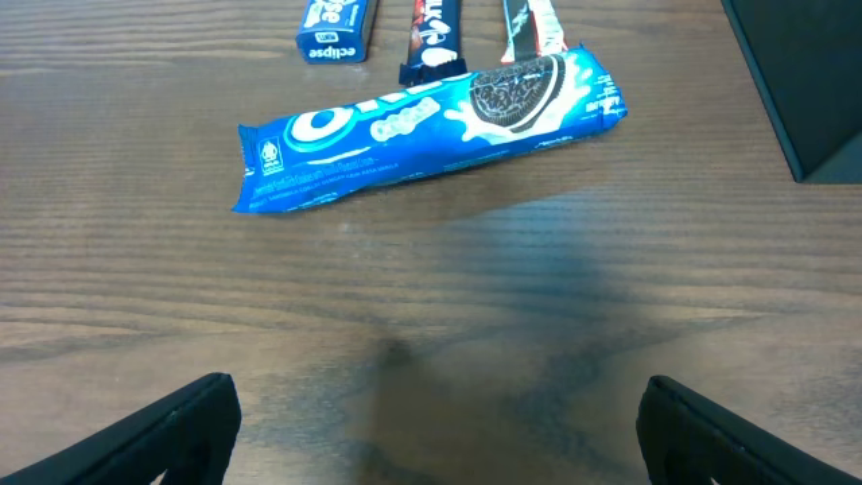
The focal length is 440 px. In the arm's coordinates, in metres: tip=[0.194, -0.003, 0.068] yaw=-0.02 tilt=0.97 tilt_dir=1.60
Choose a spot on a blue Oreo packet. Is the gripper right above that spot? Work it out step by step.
Blue Oreo packet: at (465, 120)
Where the gripper would land: (444, 436)
Gap right in the picture ≈ 0.012 m
Gap up in the picture ≈ 0.124 m
Picture right, in the arm's axes = (cos(yaw), sin(yaw)) = (cos(-0.02), sin(-0.02)) = (1.000, -0.020)
Picture up, in the arm's axes = (-sin(yaw), cos(yaw)) = (0.020, 1.000)
Move = gap right × picture right + gap up × picture up = 0.012 × (1.000, -0.020) + 0.124 × (0.020, 1.000) = (0.014, 0.124) m
Goal = tip + move = (0.194, -0.003) + (0.014, 0.124) = (0.208, 0.121) m
Distance to move = √(0.014² + 0.124²) = 0.125 m
Lined up (within 0.02 m)? 0.125 ≥ 0.02, so no
